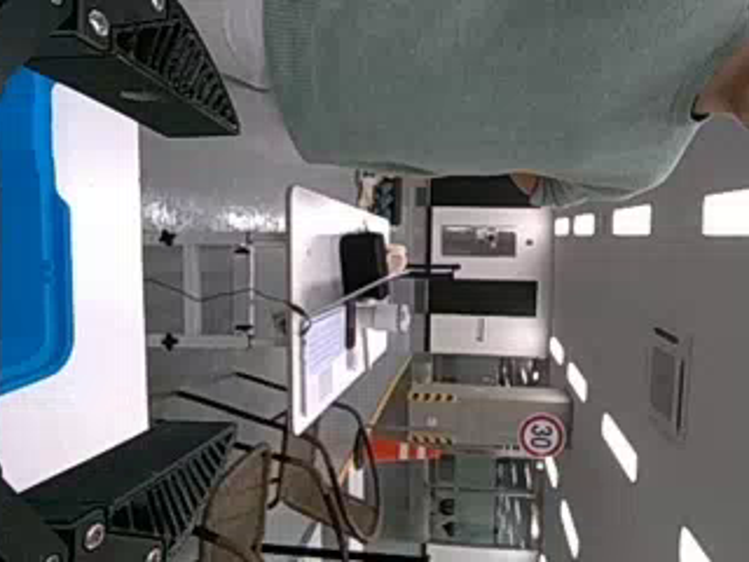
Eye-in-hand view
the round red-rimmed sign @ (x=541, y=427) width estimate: 17 in
